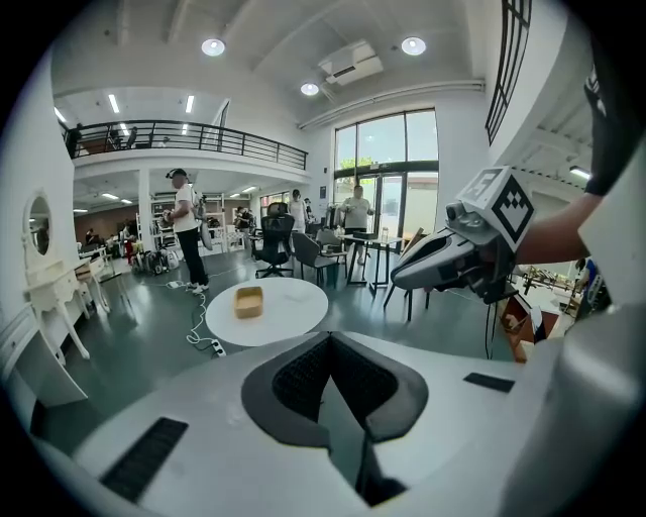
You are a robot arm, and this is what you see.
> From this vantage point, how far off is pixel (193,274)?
~181.4 cm
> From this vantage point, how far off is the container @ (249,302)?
~57.9 cm
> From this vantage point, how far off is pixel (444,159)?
~296.4 cm
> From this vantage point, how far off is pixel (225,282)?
~216.7 cm
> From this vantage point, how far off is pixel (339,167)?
~528.1 cm
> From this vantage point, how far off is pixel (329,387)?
~85.6 cm
